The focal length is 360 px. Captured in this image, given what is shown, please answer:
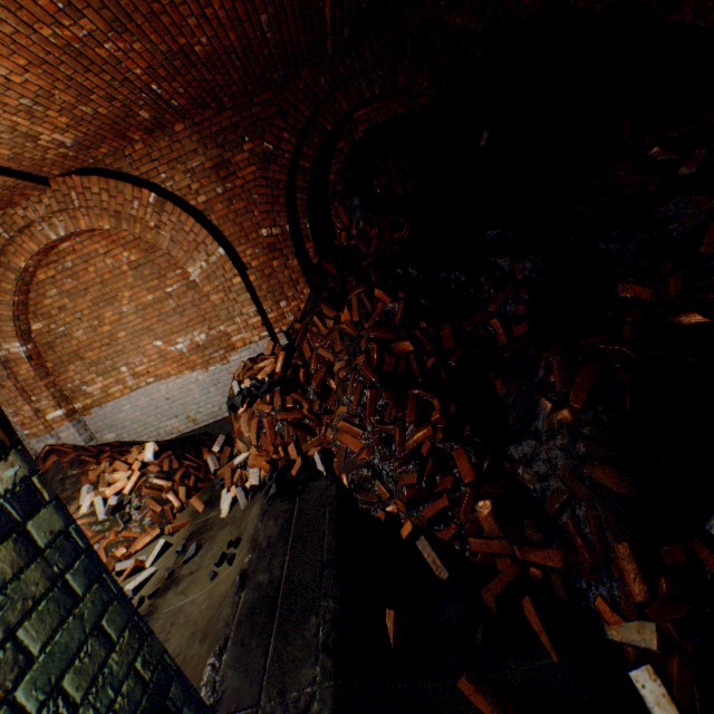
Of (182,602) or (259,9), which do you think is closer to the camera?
(182,602)

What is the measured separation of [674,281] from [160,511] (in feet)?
20.1

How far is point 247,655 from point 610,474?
7.75 feet

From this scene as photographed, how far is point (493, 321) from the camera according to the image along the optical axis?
361 cm

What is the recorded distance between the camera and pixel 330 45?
4.37 meters

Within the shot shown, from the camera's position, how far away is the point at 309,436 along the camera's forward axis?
439 centimetres

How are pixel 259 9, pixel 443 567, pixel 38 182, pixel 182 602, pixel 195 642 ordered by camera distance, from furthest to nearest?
pixel 38 182
pixel 259 9
pixel 182 602
pixel 195 642
pixel 443 567

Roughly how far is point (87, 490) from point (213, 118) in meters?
5.63

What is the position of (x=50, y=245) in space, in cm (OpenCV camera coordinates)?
(-466, -169, 544)

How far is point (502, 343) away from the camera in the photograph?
11.5 ft

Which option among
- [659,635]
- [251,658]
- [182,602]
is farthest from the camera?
[182,602]

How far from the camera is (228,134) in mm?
4988

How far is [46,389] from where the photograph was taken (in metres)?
5.94

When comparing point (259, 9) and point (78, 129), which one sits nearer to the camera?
point (259, 9)

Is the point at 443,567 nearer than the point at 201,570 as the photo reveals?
Yes

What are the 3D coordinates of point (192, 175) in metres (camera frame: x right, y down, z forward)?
(-2.36, -2.60, 5.11)

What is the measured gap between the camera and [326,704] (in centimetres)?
175

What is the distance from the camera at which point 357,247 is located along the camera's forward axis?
5.37m

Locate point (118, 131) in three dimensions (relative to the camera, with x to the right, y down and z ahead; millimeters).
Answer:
(-3010, -2855, 4512)

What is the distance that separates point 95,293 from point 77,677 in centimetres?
632

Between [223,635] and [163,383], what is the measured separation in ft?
16.0

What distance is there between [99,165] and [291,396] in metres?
4.24

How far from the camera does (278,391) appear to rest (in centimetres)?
486
